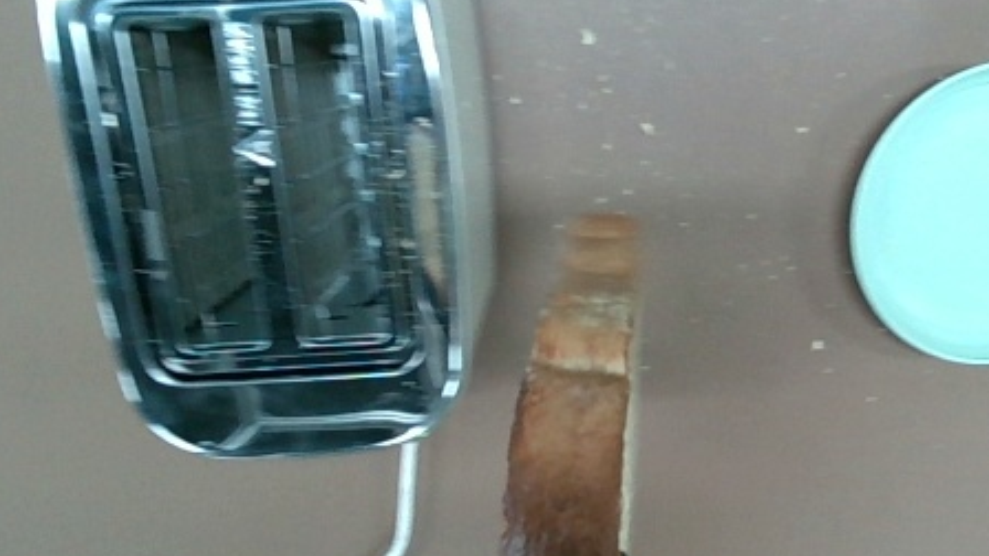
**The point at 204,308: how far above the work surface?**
6.5 inches

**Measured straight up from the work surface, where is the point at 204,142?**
5.4 inches

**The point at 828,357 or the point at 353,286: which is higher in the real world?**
the point at 353,286

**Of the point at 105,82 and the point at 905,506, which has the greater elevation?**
the point at 105,82

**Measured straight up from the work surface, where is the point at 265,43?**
7.1 inches

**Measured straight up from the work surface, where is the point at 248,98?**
7.2 inches

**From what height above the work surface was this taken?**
21.2 inches

